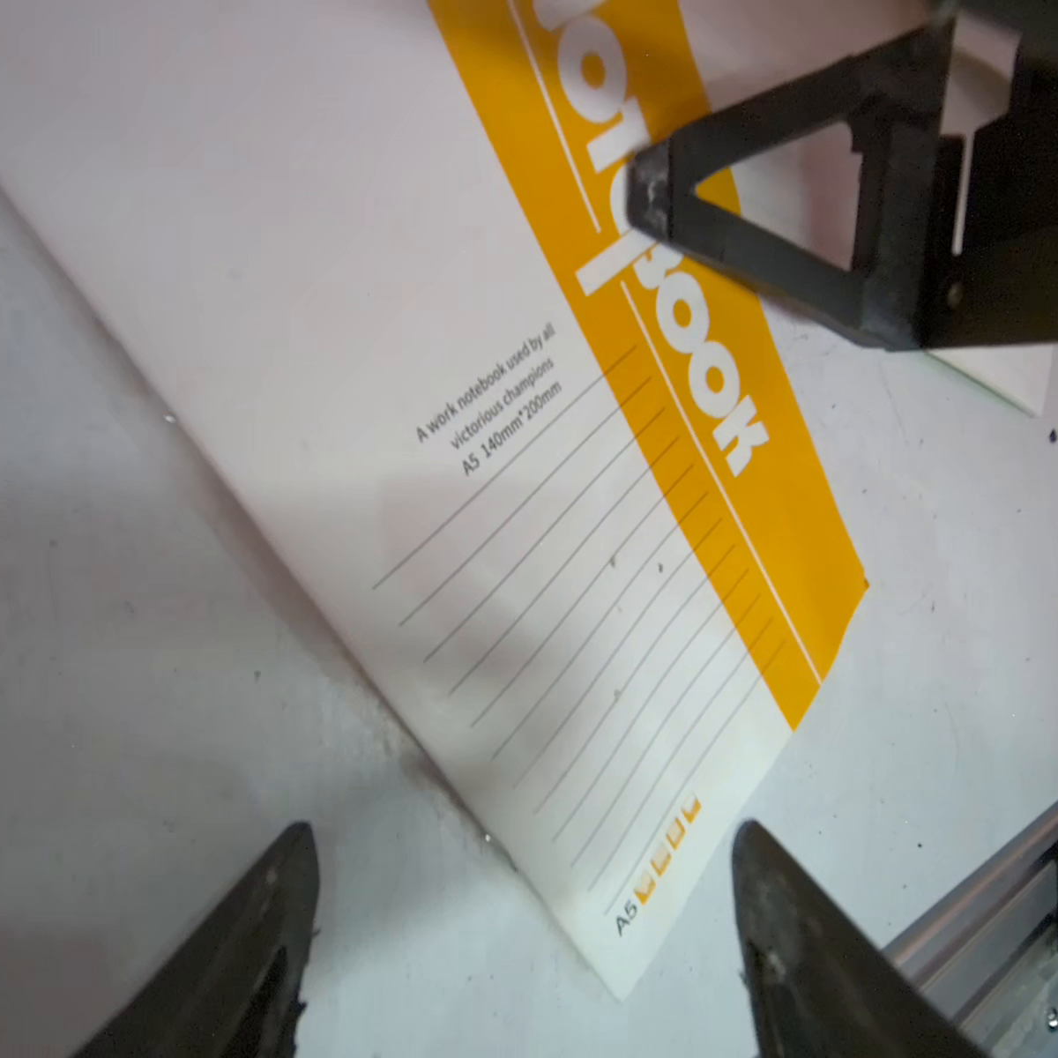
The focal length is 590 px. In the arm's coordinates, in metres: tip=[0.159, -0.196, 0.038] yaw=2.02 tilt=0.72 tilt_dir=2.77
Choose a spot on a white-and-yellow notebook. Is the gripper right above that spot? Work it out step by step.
White-and-yellow notebook: pixel (540, 515)
Spot straight below the gripper: (443, 788)
Offset right in the image ≈ 0.023 m
Offset up in the image ≈ 0.051 m
Image right, in the arm's axes = (cos(yaw), sin(yaw)) = (cos(2.02), sin(2.02)) = (-0.434, 0.901)
Image up, in the arm's axes = (-sin(yaw), cos(yaw)) = (-0.901, -0.434)
Move = offset right × image right + offset up × image up = 0.023 × (-0.434, 0.901) + 0.051 × (-0.901, -0.434) = (-0.056, -0.001) m
New position = tip + move = (0.159, -0.196) + (-0.056, -0.001) = (0.103, -0.197) m
Distance to move = √((-0.056)² + (-0.001)²) = 0.056 m
Lined up (within 0.02 m)? 0.056 ≥ 0.02, so no
